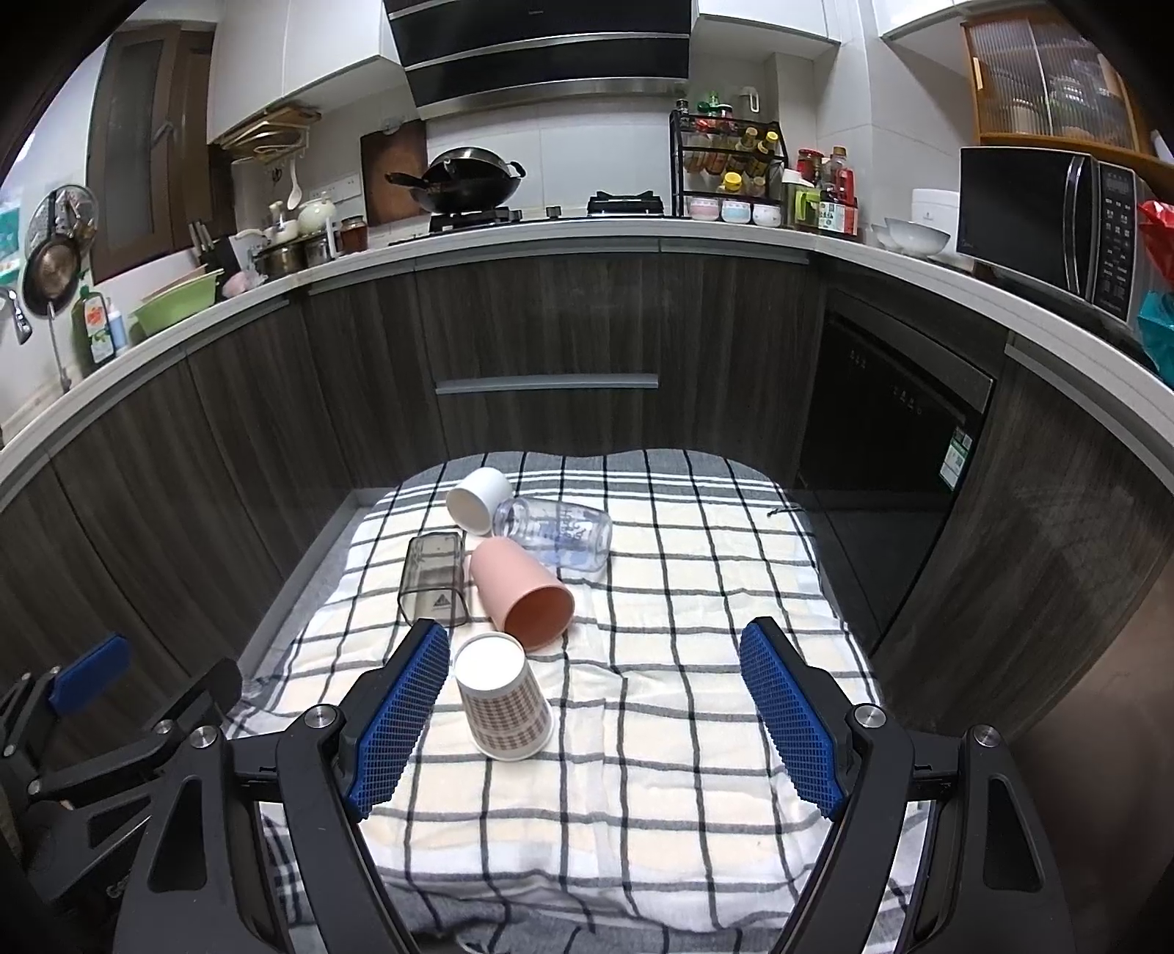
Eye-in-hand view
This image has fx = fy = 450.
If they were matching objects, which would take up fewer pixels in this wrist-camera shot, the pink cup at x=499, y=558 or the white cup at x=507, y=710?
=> The pink cup
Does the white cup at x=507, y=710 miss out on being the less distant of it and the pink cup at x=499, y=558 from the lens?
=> No
